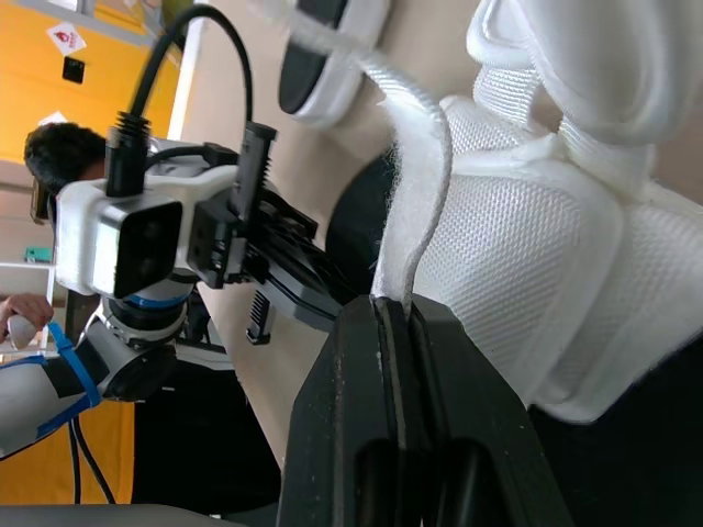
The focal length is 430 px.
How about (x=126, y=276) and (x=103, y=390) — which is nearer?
(x=126, y=276)

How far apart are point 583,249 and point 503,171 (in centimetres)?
2.8

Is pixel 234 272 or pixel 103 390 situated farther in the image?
pixel 103 390

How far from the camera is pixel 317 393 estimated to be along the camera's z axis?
0.064 m

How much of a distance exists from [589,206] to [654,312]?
28 millimetres

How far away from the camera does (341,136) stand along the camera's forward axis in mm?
281

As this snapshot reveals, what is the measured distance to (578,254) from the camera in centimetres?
9.5

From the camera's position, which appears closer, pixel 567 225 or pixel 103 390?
pixel 567 225

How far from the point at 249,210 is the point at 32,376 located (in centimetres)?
23.5

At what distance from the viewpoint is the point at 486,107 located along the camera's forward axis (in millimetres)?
151

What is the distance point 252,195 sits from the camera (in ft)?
0.658

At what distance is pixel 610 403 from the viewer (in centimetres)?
10.9

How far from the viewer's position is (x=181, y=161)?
9.56 inches

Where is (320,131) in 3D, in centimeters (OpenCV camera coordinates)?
(-2.2, -9.4, 30.2)

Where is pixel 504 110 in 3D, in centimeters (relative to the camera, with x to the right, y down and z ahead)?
(5.1, -5.1, 14.2)

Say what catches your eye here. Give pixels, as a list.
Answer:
- white strap [416,187]

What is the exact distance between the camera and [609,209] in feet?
0.301

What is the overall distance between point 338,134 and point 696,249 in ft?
0.747
